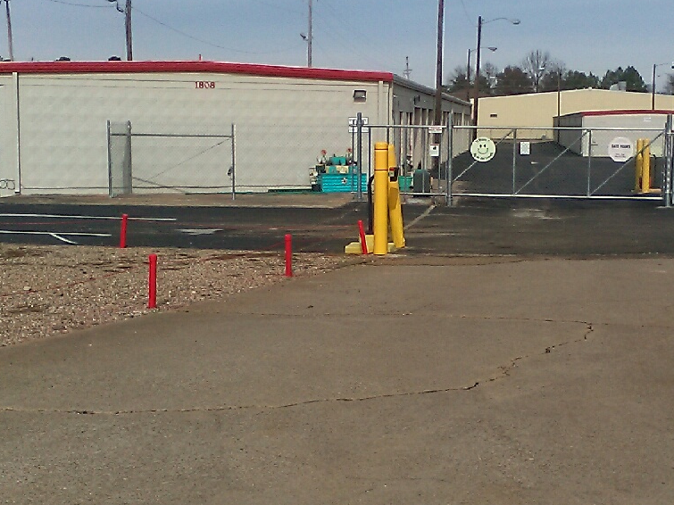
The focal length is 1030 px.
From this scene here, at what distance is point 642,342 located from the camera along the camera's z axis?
9.53 m

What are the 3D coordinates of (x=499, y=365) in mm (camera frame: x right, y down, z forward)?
(1386, 962, 8724)

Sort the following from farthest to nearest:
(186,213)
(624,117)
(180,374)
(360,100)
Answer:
(624,117) → (360,100) → (186,213) → (180,374)

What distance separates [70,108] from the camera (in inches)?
1297

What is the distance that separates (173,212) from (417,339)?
17.1 meters

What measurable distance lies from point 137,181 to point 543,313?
77.8 ft

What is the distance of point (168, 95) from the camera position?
3282cm

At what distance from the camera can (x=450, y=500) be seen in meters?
5.57

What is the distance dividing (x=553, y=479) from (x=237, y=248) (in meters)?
12.6

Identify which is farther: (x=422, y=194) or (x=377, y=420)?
(x=422, y=194)

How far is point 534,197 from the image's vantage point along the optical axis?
26.3 meters

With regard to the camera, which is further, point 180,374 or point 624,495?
point 180,374

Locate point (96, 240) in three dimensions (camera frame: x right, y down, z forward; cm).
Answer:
(-449, -23, 1954)

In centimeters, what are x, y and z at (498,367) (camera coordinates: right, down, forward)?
(137, 97, 866)

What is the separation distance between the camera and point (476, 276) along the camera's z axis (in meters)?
14.1

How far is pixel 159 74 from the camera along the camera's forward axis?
107 ft

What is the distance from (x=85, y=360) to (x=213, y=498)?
155 inches

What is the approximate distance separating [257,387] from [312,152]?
986 inches

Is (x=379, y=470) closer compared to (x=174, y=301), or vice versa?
(x=379, y=470)

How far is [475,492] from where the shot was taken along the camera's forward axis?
569 cm

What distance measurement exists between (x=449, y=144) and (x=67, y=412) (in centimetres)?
1898

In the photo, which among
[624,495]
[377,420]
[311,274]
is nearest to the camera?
[624,495]

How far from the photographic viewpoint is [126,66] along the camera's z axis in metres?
32.6
